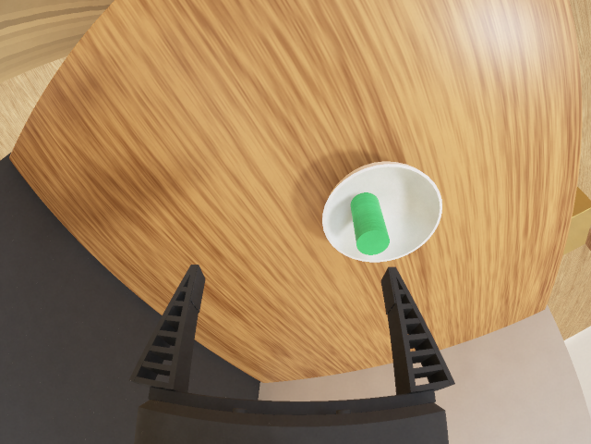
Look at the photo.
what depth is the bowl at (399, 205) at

About 33.7 cm.

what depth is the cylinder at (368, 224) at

About 28.4 cm.

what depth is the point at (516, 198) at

About 31.8 cm.

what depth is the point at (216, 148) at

About 30.7 cm.

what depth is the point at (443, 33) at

About 20.9 cm.

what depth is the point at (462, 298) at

About 46.2 cm.

